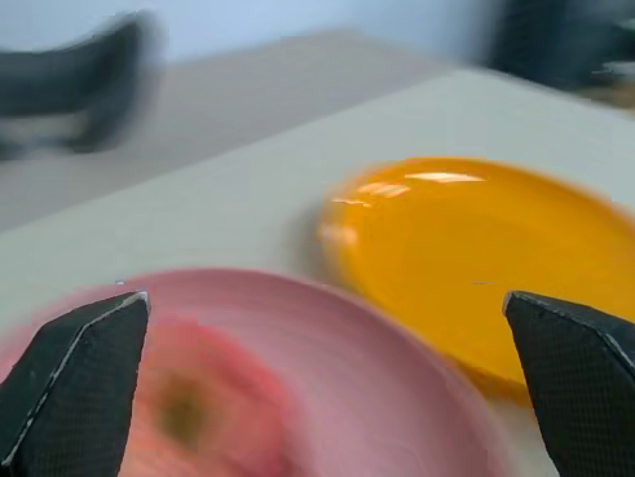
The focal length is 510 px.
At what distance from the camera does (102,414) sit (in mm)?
74

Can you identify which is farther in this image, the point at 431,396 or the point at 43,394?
the point at 431,396

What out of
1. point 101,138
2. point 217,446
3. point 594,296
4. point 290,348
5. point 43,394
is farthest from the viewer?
point 101,138

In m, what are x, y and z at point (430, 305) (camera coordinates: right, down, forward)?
(0.057, 0.035, 0.264)

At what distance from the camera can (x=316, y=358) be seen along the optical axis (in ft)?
0.727

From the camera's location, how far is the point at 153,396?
0.414ft

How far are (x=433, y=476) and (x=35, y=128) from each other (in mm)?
376

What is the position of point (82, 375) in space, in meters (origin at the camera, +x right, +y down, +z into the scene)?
(-0.033, 0.019, 0.068)

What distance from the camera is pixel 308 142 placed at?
428 millimetres

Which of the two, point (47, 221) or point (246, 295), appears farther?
point (47, 221)

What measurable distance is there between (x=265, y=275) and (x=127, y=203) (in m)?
0.140

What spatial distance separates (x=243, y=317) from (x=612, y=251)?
23.4 centimetres

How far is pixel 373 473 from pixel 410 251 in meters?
0.148

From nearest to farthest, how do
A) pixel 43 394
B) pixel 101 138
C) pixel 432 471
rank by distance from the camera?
pixel 43 394, pixel 432 471, pixel 101 138

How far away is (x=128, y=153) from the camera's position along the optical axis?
1.252 ft

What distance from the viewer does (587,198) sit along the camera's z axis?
353 mm

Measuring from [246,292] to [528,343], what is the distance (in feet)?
0.519

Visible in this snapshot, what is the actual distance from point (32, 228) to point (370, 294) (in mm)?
199

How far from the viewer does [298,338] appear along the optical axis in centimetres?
23.0

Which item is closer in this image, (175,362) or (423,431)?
(175,362)

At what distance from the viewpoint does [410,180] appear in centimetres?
35.9

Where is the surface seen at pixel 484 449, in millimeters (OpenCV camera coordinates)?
(58, 74, 179)

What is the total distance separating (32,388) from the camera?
60 mm
